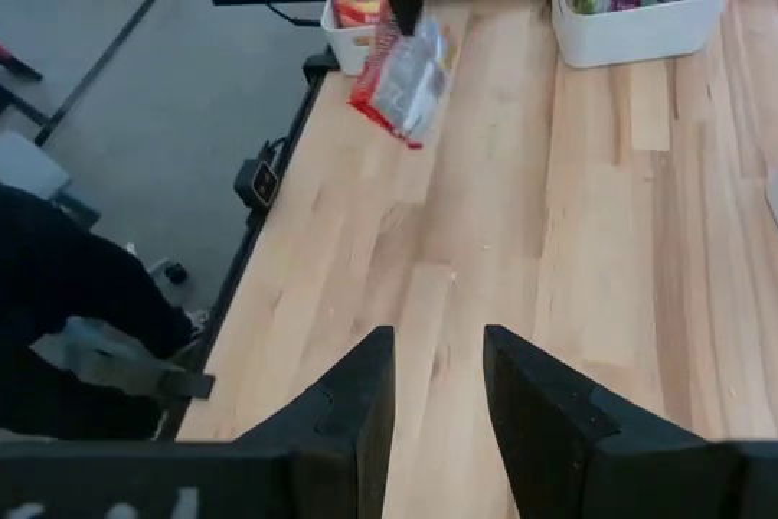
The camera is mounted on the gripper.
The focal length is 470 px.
Distance from the end of the fingers to the red-white Maruchan packet at (398, 91), please.
36.6 cm away.
